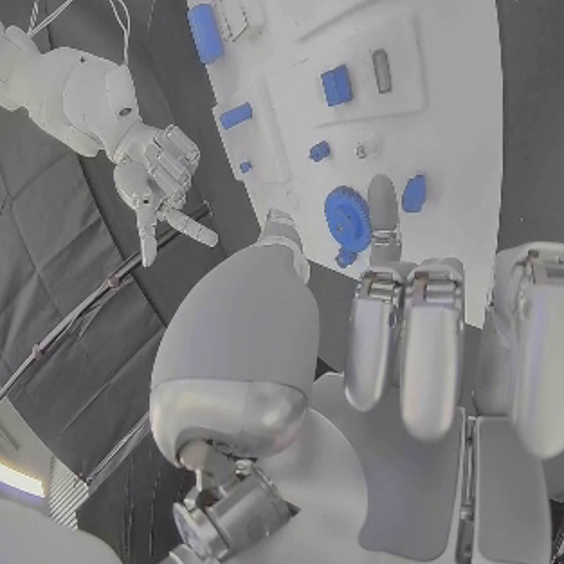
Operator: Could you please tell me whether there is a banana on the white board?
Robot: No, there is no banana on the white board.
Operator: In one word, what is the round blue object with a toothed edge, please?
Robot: Gear
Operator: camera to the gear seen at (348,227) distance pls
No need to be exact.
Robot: 23 cm.
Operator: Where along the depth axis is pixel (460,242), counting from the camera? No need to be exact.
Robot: 15 cm.
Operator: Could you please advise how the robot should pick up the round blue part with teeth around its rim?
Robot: Grip it gently by opposite sides of its rim, taking care not to damage the teeth.
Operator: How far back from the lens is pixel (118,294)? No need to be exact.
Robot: 99 cm.
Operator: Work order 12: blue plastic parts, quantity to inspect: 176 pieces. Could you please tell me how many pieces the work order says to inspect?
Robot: 176 pieces
